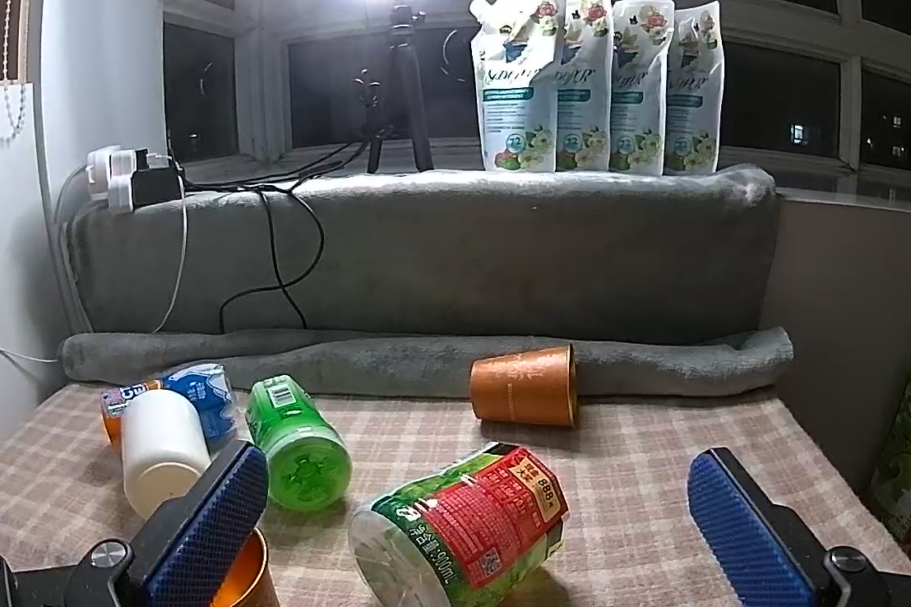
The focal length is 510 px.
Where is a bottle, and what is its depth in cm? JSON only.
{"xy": [164, 451], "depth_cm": 28.1}
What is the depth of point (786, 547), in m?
0.067
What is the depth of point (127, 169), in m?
0.477
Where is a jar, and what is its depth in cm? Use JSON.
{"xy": [296, 447], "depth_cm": 30.6}
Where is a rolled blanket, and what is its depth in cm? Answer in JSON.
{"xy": [678, 357], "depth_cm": 43.8}
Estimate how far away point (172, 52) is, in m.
0.787
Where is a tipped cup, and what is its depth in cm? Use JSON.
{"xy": [526, 386], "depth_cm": 39.8}
